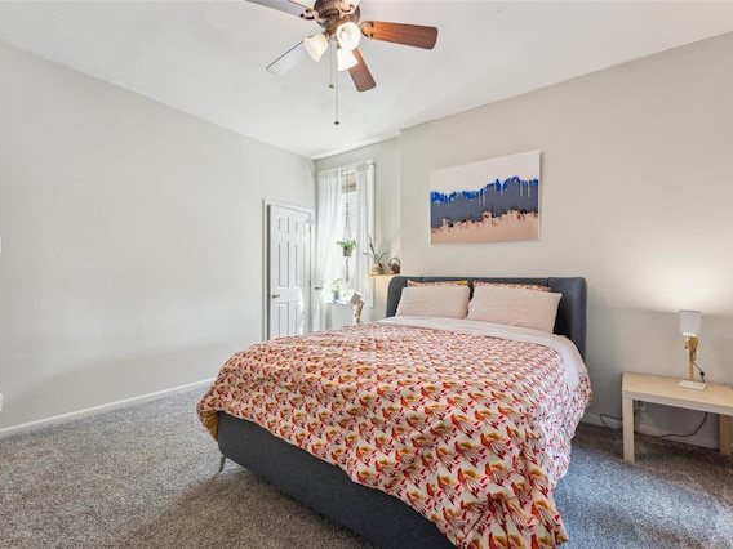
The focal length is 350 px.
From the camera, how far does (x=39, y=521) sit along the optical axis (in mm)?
1617

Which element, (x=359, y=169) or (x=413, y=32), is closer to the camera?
(x=413, y=32)

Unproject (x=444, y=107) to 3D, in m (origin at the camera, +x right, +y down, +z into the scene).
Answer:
(0.76, -1.64, 3.45)

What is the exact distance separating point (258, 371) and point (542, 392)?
1344mm

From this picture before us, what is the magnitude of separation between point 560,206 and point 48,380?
435 centimetres

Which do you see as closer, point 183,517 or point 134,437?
point 183,517

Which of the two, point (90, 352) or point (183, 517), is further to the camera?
point (90, 352)

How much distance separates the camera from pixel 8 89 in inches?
98.6

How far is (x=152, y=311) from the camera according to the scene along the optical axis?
329 cm

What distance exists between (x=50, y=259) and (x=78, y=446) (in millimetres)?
1411

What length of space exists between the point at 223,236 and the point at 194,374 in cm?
150

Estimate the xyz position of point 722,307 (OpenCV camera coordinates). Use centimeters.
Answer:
(241, 22, 240)

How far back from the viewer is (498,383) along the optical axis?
4.50ft

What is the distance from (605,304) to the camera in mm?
2798

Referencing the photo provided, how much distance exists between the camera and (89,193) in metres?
2.88

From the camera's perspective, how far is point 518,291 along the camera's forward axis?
9.39 feet

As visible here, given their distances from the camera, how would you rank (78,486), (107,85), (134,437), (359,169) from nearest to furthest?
(78,486)
(134,437)
(107,85)
(359,169)

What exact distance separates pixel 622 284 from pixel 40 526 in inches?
150

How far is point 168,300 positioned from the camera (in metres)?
3.41

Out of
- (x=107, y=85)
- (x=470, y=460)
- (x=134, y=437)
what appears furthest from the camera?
(x=107, y=85)

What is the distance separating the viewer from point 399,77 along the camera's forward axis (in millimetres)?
2918

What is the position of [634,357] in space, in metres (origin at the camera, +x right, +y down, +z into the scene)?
(2.03, 0.63, 2.68)

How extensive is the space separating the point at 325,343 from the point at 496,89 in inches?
106
